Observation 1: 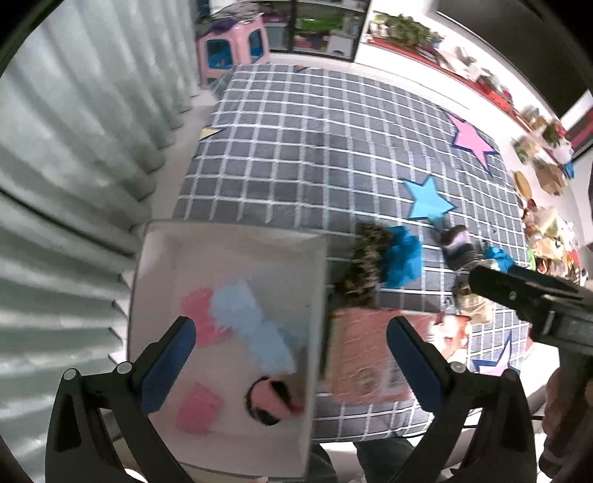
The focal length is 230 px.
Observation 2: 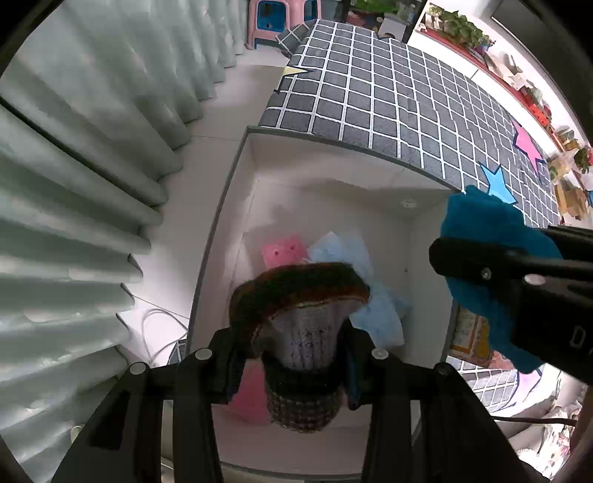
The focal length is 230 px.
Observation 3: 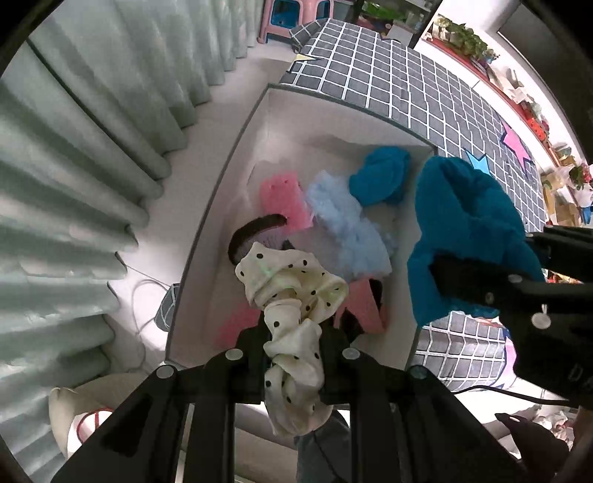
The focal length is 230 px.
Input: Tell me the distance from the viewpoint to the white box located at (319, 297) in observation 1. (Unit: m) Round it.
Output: 0.23 m, roughly.
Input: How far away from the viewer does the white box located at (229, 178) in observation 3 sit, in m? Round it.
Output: I'd say 0.19 m.
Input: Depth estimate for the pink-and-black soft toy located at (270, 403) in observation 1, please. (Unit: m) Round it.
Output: I'd say 0.22 m.
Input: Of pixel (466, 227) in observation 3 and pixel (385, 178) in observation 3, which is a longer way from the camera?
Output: Pixel (385, 178) in observation 3 is farther.
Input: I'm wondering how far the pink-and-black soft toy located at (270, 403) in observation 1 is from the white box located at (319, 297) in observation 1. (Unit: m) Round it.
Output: approx 0.13 m
